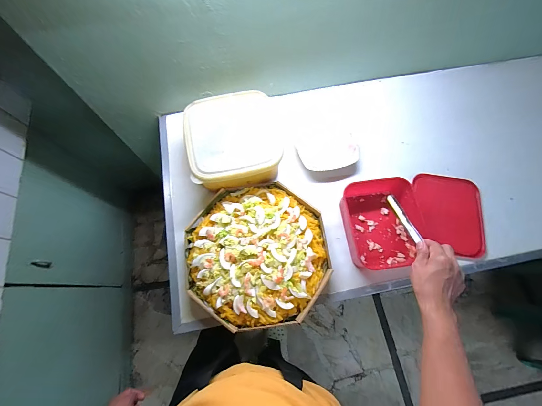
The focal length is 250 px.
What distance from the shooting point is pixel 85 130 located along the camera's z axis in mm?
1044

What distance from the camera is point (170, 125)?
0.692 meters

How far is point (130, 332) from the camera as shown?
3.781 feet

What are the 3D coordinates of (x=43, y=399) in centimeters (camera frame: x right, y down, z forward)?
(-67.7, 58.6, 75.3)

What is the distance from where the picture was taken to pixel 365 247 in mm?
589

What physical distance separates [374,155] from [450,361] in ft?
1.562

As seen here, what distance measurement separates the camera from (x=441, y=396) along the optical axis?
1.074 ft

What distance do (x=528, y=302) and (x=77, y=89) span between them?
1.890 meters

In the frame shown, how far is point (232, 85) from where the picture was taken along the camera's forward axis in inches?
26.02

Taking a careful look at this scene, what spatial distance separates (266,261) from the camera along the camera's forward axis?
0.526 meters

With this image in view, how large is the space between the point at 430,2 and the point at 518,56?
0.374 meters

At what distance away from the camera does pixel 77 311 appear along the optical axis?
3.057 ft

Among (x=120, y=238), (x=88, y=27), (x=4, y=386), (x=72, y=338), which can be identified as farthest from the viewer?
(x=120, y=238)

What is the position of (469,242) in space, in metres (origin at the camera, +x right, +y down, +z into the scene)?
(0.459, 0.092, 0.586)

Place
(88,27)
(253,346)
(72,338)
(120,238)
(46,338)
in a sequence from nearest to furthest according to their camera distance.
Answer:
(88,27) → (46,338) → (72,338) → (253,346) → (120,238)

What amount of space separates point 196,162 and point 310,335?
40.14 inches

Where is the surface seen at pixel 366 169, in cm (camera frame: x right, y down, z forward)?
(25.1, -8.7, 66.4)

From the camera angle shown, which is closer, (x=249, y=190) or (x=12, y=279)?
(x=249, y=190)

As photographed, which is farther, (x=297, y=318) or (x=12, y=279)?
(x=12, y=279)

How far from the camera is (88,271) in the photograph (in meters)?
1.010

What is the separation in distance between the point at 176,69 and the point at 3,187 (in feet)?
1.730

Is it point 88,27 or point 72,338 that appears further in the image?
point 72,338

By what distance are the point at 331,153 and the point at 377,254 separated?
0.271 meters
